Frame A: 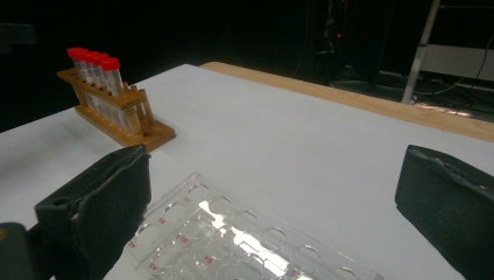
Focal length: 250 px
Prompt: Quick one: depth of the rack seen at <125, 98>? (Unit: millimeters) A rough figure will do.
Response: Approximately 332 mm.

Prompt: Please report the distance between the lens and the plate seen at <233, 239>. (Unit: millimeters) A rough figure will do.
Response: Approximately 167 mm.

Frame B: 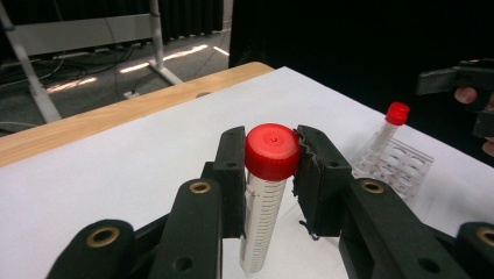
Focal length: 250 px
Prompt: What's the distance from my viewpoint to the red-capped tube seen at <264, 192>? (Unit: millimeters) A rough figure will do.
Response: Approximately 94 mm.

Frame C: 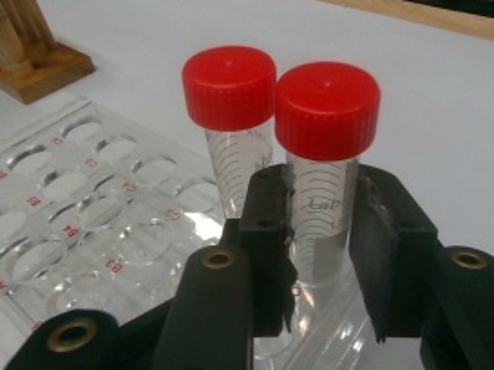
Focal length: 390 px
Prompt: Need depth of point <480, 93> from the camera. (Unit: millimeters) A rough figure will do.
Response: Approximately 278 mm.

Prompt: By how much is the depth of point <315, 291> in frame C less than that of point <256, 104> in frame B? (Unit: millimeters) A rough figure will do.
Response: 421 mm.

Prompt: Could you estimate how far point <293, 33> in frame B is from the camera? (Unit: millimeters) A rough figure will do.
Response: Approximately 1310 mm.

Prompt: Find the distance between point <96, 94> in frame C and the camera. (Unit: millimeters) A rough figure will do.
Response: Approximately 339 mm.

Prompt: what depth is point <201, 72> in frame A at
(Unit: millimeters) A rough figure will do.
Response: Approximately 641 mm.

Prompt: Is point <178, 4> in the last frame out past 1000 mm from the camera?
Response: No.

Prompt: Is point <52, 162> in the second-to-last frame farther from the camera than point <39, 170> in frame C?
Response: Yes.

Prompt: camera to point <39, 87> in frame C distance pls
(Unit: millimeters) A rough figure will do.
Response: Approximately 338 mm.

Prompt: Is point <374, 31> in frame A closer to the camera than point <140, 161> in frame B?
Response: No.

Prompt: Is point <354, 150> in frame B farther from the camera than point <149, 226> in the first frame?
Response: Yes.

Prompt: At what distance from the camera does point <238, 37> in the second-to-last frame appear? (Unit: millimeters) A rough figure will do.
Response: Approximately 1557 mm.

